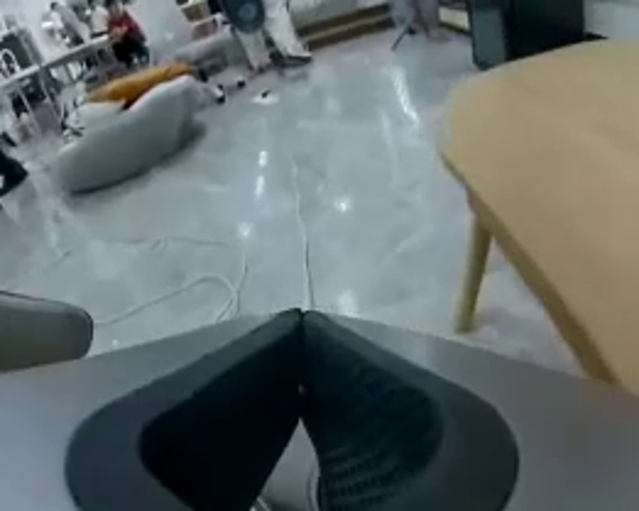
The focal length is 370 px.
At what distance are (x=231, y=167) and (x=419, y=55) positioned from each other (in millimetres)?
1405

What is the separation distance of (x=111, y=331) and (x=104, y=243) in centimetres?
50.1

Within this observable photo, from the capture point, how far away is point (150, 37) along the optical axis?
6.608ft

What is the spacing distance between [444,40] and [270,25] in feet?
4.197

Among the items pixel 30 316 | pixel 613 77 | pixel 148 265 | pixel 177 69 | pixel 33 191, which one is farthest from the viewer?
pixel 33 191

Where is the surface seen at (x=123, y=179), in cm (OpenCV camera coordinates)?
(-99.6, -34.0, 172.1)

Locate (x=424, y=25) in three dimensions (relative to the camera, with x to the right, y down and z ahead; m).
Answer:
(0.799, -1.628, 2.274)

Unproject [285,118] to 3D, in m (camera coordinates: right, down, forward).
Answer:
(-0.175, -0.683, 1.768)

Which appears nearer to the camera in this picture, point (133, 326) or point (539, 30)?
point (133, 326)

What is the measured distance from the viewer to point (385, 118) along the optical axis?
1.459 meters

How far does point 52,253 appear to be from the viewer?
135.1 centimetres

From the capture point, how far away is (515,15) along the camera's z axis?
44.02 inches

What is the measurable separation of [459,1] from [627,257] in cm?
282.7

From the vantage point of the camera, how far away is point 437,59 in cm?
184.1

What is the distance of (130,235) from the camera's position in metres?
1.295

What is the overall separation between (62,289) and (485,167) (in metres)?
1.325

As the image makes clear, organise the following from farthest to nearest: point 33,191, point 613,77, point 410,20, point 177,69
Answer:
point 410,20
point 33,191
point 177,69
point 613,77

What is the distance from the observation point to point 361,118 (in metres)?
1.525

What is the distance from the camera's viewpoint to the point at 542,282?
219 mm

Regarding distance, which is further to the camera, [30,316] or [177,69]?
[177,69]

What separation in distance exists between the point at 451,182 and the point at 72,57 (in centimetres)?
390.2

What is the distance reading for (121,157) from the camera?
1604mm

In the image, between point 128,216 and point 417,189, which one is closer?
point 417,189
